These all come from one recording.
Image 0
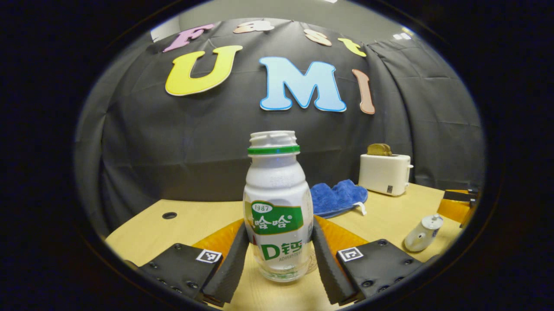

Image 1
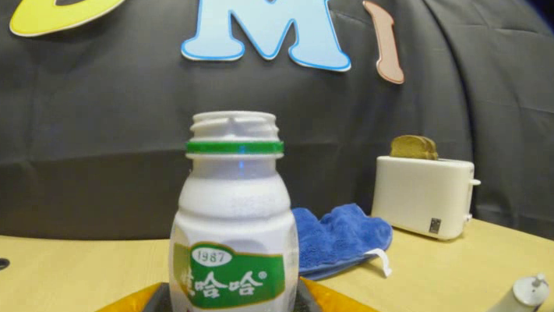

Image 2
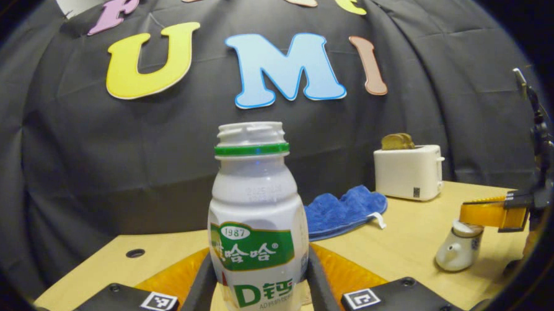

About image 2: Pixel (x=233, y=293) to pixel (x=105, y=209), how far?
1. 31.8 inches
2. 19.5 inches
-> 2.
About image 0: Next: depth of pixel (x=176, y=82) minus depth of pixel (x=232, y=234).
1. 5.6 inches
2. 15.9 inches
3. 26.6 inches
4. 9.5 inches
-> 4.
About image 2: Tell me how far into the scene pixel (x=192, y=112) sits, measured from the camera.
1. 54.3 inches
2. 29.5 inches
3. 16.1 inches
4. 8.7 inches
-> 3.
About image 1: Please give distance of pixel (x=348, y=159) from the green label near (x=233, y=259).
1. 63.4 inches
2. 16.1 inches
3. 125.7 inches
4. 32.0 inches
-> 2.
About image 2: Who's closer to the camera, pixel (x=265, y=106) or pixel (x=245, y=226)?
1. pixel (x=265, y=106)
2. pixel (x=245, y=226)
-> 2.
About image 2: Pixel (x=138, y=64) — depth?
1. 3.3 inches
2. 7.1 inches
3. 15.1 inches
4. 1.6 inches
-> 3.
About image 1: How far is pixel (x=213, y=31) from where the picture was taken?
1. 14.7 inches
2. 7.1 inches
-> 1.
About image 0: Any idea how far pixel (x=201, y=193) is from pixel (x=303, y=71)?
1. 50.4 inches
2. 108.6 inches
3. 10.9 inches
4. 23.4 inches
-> 4.
